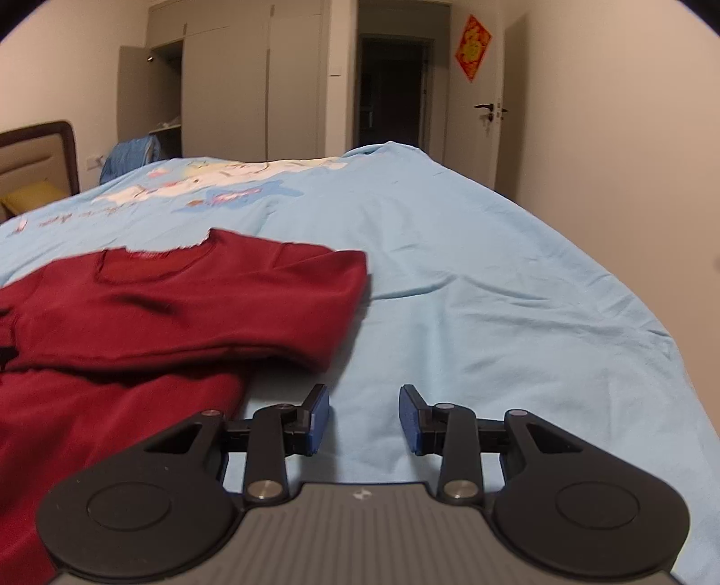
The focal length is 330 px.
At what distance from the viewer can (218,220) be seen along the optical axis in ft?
1.529

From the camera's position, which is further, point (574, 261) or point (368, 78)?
point (368, 78)

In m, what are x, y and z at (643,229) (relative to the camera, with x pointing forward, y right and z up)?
(1.025, 1.205, 0.354)

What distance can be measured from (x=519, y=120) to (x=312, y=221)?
7.568 feet

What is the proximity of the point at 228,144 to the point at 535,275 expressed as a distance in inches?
113.78

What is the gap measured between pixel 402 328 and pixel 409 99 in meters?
4.348

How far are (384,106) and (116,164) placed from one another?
3126mm

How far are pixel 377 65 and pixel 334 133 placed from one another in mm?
1847

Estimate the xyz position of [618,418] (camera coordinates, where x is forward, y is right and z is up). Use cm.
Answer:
(14.5, 14.9, -6.4)

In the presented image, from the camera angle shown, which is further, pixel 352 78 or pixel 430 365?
pixel 352 78

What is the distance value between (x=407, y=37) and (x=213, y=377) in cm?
420.0

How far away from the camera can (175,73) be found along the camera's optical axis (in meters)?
2.435

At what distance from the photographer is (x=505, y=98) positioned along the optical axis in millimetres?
2061

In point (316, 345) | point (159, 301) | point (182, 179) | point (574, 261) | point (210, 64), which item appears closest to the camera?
point (316, 345)

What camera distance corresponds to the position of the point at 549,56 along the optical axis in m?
1.387

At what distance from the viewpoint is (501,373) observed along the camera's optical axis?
0.184 meters

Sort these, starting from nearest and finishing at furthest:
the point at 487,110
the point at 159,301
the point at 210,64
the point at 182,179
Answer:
1. the point at 159,301
2. the point at 182,179
3. the point at 487,110
4. the point at 210,64

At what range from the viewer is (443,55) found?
2982 millimetres

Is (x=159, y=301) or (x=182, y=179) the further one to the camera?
(x=182, y=179)

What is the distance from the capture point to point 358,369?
0.634 feet

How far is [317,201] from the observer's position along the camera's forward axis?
1.734 ft

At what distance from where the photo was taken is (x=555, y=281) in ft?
0.931

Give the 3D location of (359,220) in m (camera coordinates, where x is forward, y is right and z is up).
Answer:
(0.431, -0.007, 0.121)
